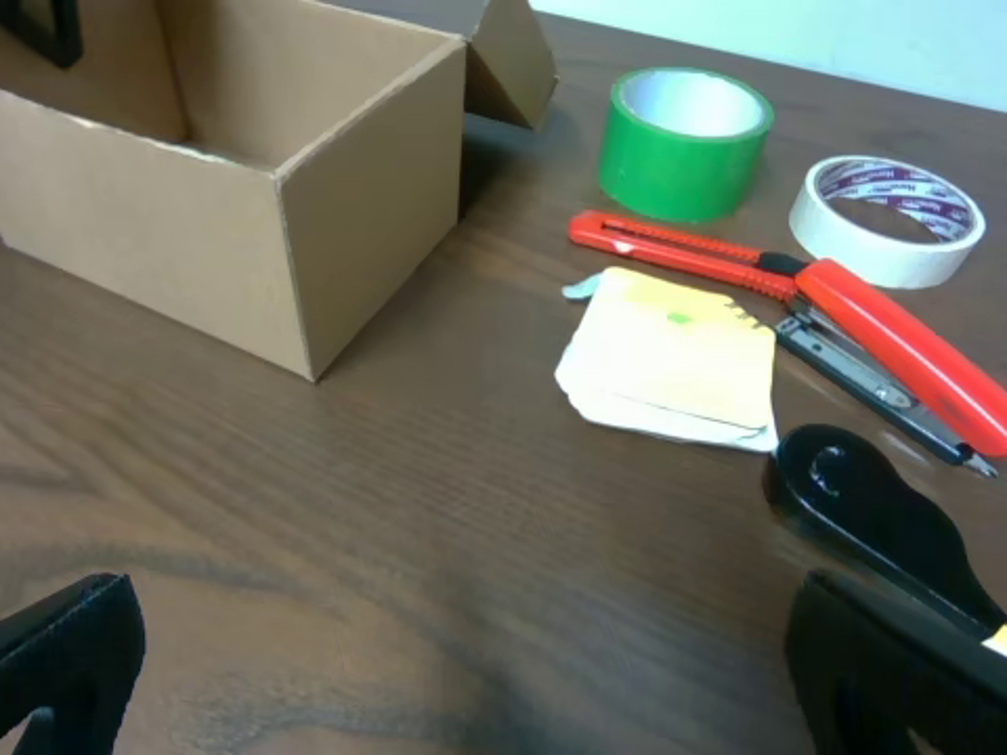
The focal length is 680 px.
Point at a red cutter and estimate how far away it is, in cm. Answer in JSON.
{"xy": [850, 332], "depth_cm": 28.2}
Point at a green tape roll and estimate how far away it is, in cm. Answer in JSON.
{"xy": [687, 170], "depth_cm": 35.6}
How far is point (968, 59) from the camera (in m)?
0.487
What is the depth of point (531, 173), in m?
0.407
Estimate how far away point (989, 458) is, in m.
0.274
